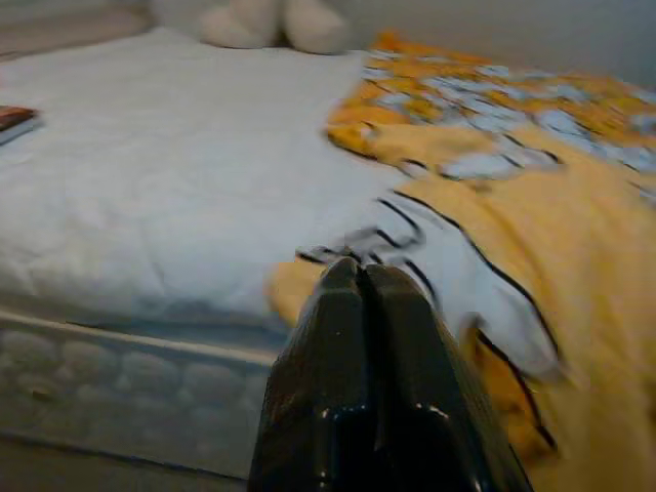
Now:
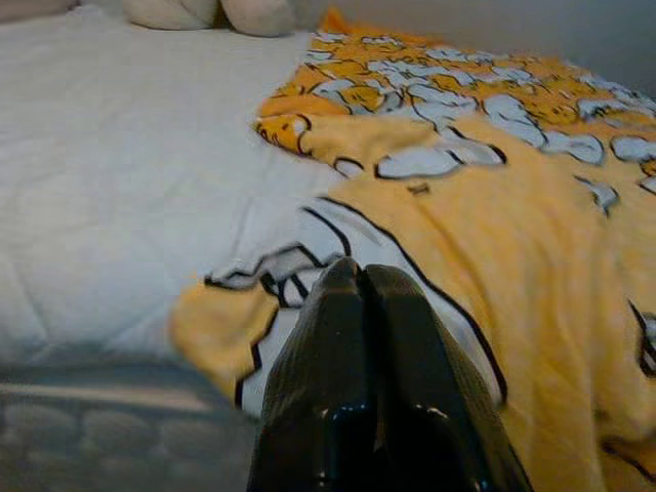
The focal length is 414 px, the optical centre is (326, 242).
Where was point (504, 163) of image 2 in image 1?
[560, 168]
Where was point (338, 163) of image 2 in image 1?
[404, 164]
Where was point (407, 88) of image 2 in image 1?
[461, 102]
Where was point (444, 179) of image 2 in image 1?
[503, 180]
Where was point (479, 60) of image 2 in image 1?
[528, 78]
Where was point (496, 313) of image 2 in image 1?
[553, 292]
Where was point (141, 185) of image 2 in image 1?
[233, 177]
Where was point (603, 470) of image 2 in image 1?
[652, 441]
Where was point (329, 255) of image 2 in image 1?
[402, 238]
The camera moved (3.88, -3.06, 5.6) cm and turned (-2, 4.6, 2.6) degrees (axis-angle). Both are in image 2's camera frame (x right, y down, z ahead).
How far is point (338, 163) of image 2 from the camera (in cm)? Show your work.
Same point in image 1: (404, 164)
Lens distortion: small
Without the rotation = (404, 164) rotated by (2, -4.6, -2.6) degrees = (367, 147)
Disparity in x = 367 - 338 = 29 px
Pixels from centre = 367 - 326 = 41 px
Depth = (focal length * move right - pixels from centre * move ahead) / disparity = (414 * 3.88 - 41 * 5.6) / 29 = (1606.32 - 229.6) / 29 = 1376.72 / 29 = 47.5 cm
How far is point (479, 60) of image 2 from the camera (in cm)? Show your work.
Same point in image 1: (528, 78)
Lens distortion: small
Without the rotation = (528, 78) rotated by (2, -4.6, -2.6) degrees = (483, 59)
Disparity in x = 483 - 479 = 4 px, too small to triangulate
Depth by eye ≈ 110.1 cm
